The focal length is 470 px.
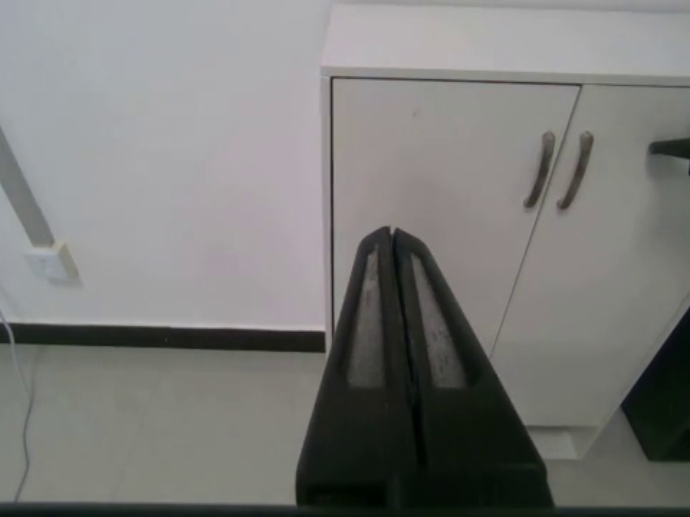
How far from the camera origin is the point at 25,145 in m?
0.90

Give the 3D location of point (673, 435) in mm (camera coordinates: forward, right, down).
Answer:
(955, 686, 371)

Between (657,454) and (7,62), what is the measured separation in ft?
4.93

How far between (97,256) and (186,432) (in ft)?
1.50

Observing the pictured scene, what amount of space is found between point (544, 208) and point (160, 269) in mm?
845

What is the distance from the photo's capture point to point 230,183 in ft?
3.09

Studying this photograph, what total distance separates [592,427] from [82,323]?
1.24 m

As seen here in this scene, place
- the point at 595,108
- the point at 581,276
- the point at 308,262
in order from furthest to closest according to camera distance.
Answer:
the point at 308,262 > the point at 581,276 > the point at 595,108

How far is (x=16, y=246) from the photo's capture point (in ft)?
3.47

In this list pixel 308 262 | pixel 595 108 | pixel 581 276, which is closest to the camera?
pixel 595 108

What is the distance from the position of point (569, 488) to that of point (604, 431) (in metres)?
0.18

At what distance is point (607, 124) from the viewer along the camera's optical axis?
537mm

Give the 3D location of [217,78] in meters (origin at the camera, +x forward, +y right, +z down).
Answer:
(0.814, -0.219, -0.311)

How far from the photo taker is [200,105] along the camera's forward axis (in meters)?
0.84

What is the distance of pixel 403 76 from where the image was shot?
49.7cm

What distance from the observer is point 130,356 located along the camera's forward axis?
1.24 metres

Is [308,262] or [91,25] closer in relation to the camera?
[91,25]

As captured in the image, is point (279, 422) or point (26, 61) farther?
point (279, 422)

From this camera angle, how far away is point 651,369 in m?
1.02

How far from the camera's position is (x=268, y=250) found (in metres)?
1.05

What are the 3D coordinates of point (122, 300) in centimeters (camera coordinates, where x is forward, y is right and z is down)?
(116.0, -54.6, 10.4)

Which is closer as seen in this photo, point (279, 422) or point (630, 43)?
point (630, 43)

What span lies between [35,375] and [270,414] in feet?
2.02
